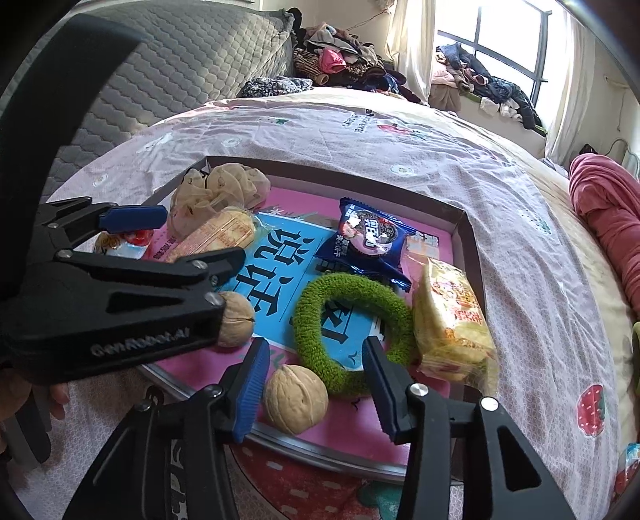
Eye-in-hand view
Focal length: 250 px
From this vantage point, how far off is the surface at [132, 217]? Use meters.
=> roughly 0.130 m
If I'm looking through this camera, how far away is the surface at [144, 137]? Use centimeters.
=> roughly 39.9 cm
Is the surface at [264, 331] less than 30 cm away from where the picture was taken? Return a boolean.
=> true
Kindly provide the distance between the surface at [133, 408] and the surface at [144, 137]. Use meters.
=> roughly 0.616 m
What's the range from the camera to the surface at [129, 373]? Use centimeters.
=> roughly 12.4 cm
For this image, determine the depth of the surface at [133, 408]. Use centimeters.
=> roughly 5.9 cm
